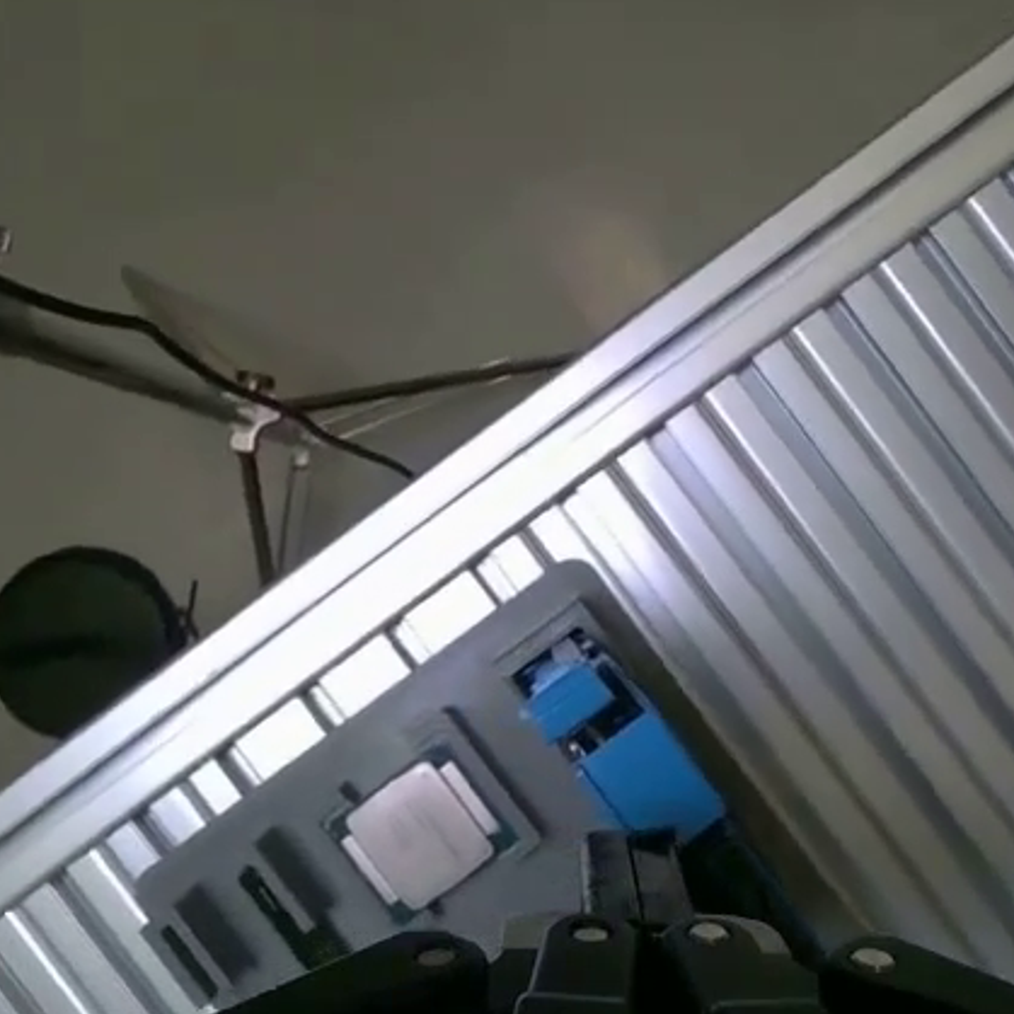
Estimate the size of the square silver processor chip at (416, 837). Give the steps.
True size: about 4.8 cm
Edges: (365, 875), (475, 795)
Apparent size = sqrt((475 - 365)^2 + (875 - 795)^2) = 136 px
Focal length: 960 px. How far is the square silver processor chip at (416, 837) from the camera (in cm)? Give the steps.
Depth = focal length * true size / apparent size = 960 * 4.8 / 136 = 33.9 cm
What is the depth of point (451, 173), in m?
1.148
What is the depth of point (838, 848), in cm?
34.9
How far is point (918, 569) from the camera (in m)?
0.351
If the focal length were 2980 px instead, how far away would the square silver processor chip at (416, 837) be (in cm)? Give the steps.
Depth = focal length * true size / apparent size = 2980 * 4.8 / 136 = 105.2 cm
